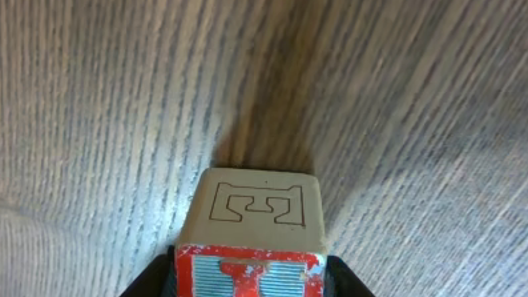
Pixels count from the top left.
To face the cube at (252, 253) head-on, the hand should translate 0.1 cm right and 1.2 cm up.
